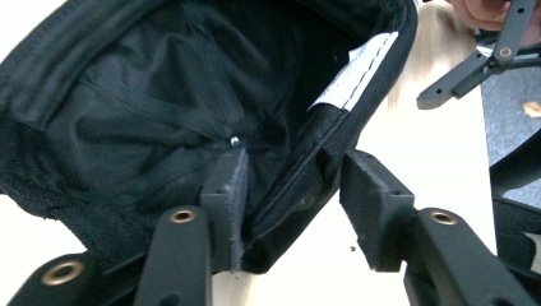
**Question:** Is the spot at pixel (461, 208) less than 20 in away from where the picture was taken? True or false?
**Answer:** true

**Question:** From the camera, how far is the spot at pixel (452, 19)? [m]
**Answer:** The camera sees the spot at pixel (452, 19) at a depth of 0.261 m.

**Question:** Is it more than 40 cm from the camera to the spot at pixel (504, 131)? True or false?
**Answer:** true

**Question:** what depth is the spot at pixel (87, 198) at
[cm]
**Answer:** The spot at pixel (87, 198) lies at roughly 16.9 cm from the camera.

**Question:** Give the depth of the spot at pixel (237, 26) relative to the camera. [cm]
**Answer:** From where the picture was taken, the spot at pixel (237, 26) is about 22.3 cm away.

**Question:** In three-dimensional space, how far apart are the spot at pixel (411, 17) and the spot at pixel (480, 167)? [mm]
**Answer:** The direct distance between the spot at pixel (411, 17) and the spot at pixel (480, 167) works out to 128 mm.

